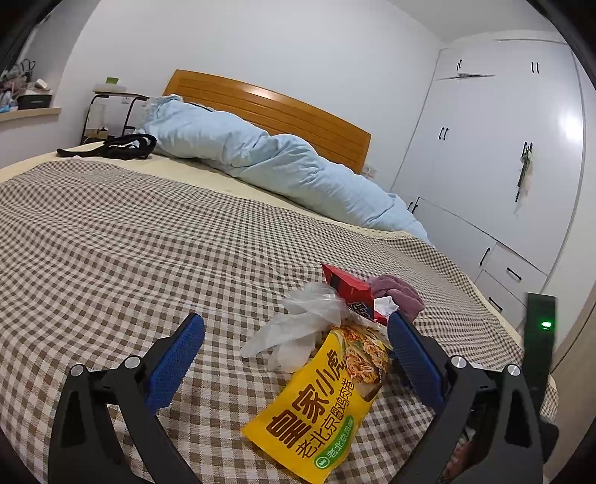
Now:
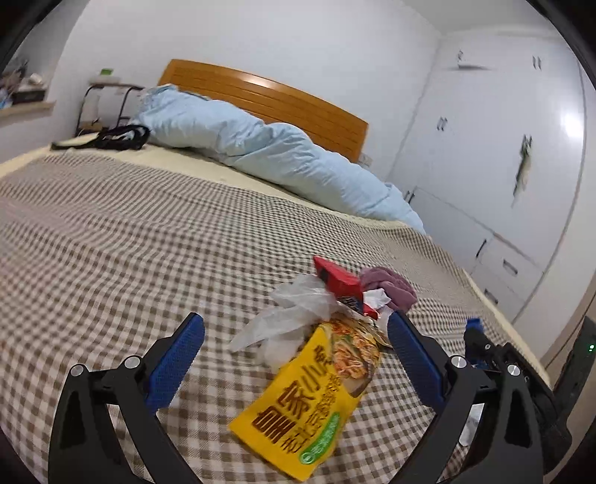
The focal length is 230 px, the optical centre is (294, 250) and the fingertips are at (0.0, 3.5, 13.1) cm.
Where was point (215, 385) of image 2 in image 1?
[227, 391]
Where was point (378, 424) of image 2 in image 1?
[390, 429]
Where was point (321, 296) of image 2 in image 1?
[332, 301]
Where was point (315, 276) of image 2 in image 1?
[324, 283]
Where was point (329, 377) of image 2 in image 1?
[342, 382]
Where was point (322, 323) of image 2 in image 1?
[334, 329]
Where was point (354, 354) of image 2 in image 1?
[365, 359]
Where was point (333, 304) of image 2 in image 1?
[344, 310]
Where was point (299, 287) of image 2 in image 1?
[309, 294]
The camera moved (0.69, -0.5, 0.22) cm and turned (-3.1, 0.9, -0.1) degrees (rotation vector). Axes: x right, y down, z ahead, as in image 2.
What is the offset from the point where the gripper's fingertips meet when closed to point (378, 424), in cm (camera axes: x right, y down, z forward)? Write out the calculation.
In image 1: (390, 429)
Lens distortion: too large to triangulate
Depth by eye ~ 14.1 cm
Right of the camera ~ 7.0 cm
Down from the camera ~ 14.6 cm
Offset = (right, down, depth) - fingertips = (7.0, 14.6, 14.1) - (0.0, 3.5, 13.1) = (7.0, 11.1, 1.0) cm
Is that point where the fingertips would close? no
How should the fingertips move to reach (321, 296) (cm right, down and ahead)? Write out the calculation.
In image 1: (332, 301)
Lens distortion: small
With the camera's turn undone = (332, 301) rotated by (3.1, -0.9, 0.1) degrees = (328, 288)
Parallax in y = 288 - 296 = -8 px, too small to triangulate
Depth by eye ~ 20.1 cm
Right of the camera = (x - centre x) * depth / focal length = (321 - 294) * 20.1 / 230 = 2.4 cm
Down from the camera = (y - centre y) * depth / focal length = (296 - 250) * 20.1 / 230 = 4.0 cm
Offset = (right, down, depth) - fingertips = (2.4, 4.0, 20.1) - (0.0, 3.5, 13.1) = (2.4, 0.5, 7.0) cm
Is that point where the fingertips would close? no
